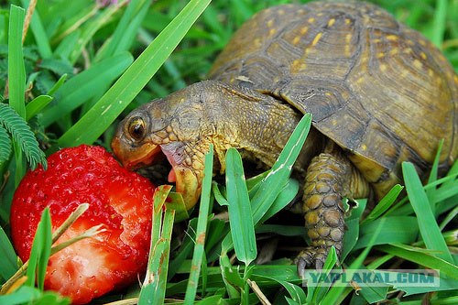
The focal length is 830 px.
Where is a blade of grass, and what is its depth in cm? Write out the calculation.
Position in the image: (16, 80)
Edges: (15, 6), (18, 182)
Size in pixels = √((18 - 15)² + (182 - 6)²) = 176 px
Real size ≈ 4.1 cm
Distance = focal length · real size / size in pixels = 830 · 4.1 / 176 = 19.3 cm
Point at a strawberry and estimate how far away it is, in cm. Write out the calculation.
Position in the image: (104, 208)
Edges: (59, 151), (114, 288)
Size in pixels = √((114 - 59)² + (288 - 151)²) = 148 px
Real size ≈ 3.2 cm
Distance = focal length · real size / size in pixels = 830 · 3.2 / 148 = 17.9 cm
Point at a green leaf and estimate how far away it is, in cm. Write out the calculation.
Position in the image: (201, 229)
Edges: (190, 302), (212, 145)
Size in pixels = √((212 - 190)² + (302 - 145)²) = 159 px
Real size ≈ 3.3 cm
Distance = focal length · real size / size in pixels = 830 · 3.3 / 159 = 17.2 cm
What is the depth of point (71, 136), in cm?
20.7
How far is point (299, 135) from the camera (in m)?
0.191
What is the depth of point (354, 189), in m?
0.215
